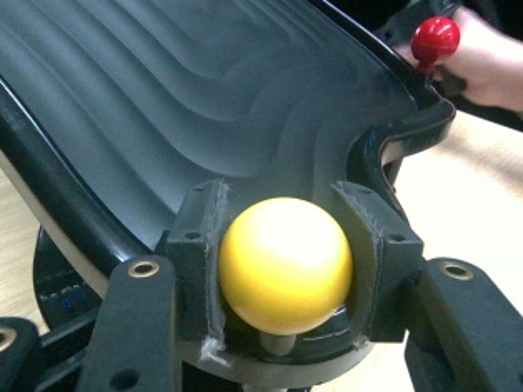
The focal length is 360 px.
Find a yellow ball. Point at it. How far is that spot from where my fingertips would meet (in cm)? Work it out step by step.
Where the fingertips would meet: at (277, 221), depth ≈ 11.2 cm
Yellow ball: at (285, 259), depth ≈ 7.7 cm
Forward = object depth - fingertip depth = 7.7 - 11.2 = -3.5 cm
Right of the fingertips ≈ -0.2 cm
Down from the fingertips ≈ 0.6 cm
Straight-line distance = sqrt(forward^2 + right^2 + down^2) = sqrt((-3.5)^2 + (-0.2)^2 + 0.6^2) = 3.6 cm
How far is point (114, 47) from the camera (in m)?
0.16
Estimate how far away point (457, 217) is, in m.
0.32
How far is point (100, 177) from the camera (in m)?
0.12
